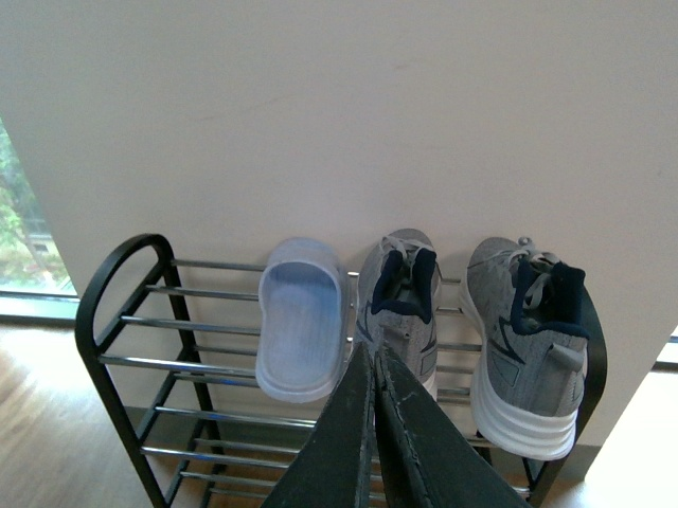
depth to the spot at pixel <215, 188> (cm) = 55.3
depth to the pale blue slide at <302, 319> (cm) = 46.9
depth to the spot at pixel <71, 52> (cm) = 47.5
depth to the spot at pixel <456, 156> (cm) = 50.5
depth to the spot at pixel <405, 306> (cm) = 31.8
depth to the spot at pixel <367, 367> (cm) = 8.6
